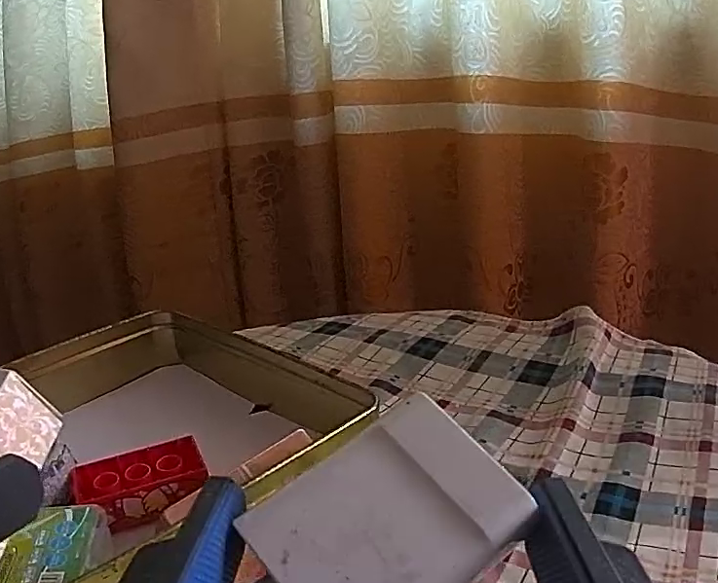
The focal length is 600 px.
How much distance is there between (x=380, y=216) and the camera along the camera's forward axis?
0.72 m

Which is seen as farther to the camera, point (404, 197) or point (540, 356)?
point (404, 197)

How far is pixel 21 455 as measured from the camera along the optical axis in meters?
0.14

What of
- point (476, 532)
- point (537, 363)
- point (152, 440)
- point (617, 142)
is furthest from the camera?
point (617, 142)

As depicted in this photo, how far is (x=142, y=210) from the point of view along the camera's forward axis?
75.5cm

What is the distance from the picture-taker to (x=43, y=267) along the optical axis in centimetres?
101.7

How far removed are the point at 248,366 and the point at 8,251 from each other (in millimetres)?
972

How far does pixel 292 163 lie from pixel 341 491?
2.261ft

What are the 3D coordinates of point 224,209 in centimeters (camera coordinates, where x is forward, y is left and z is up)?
(80.7, 18.5, 11.4)

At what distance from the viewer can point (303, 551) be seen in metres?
0.10

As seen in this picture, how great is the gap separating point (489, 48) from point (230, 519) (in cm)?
60.6

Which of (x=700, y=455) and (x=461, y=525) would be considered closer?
(x=461, y=525)

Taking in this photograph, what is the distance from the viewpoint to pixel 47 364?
32.6cm

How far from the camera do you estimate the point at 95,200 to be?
2.940 ft

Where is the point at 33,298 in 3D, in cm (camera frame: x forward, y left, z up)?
(104.7, 63.5, -0.4)

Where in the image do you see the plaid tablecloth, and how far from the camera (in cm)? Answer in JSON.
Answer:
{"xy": [716, 501], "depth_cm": 23.5}

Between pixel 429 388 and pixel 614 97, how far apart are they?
387 millimetres

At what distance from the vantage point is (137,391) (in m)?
0.36
